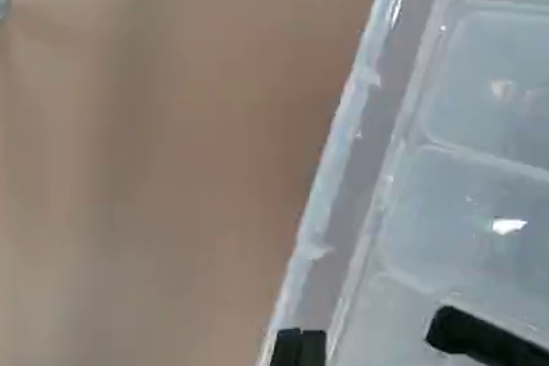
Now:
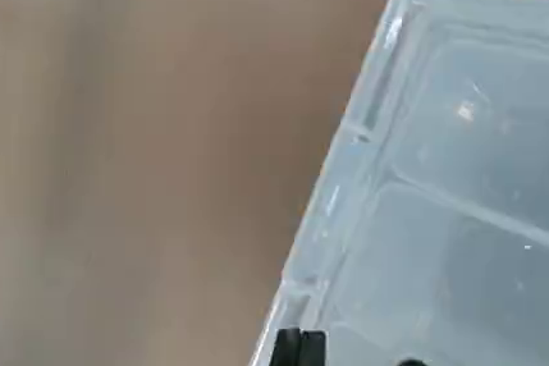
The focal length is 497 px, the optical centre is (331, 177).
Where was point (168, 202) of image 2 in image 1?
[218, 191]
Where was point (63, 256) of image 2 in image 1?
[123, 248]
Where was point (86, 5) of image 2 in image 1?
[132, 15]
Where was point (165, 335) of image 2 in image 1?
[222, 314]
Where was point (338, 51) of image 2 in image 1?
hidden
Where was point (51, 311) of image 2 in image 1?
[115, 299]
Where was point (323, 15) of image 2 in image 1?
[354, 6]
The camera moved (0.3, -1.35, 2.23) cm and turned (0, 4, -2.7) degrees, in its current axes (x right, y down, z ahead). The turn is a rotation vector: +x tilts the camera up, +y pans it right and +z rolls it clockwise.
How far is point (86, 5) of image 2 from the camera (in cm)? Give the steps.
Match in image 1: (132, 15)
Lens distortion: small
With the camera's turn undone = (132, 15) rotated by (0, -4, 2.7) degrees = (99, 0)
Shift in x = 99 - 86 = 13 px
Pixels from centre = 99 - 331 = -232 px
Depth = (focal length × move right - pixels from centre × move ahead) / shift = (497 × 0.3 - (-232) × 2.23) / 13 = (149.1 - (-517.36)) / 13 = 666.46 / 13 = 51.3 cm
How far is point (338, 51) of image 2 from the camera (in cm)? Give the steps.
Match in image 1: hidden, so can't triangulate
Depth by eye ≈ 32.4 cm
